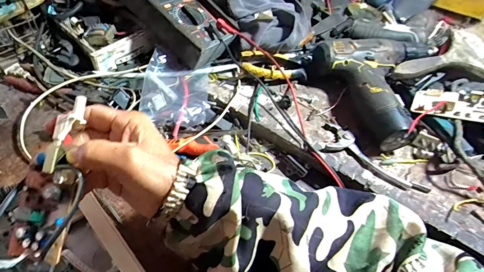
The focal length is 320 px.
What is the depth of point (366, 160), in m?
0.424
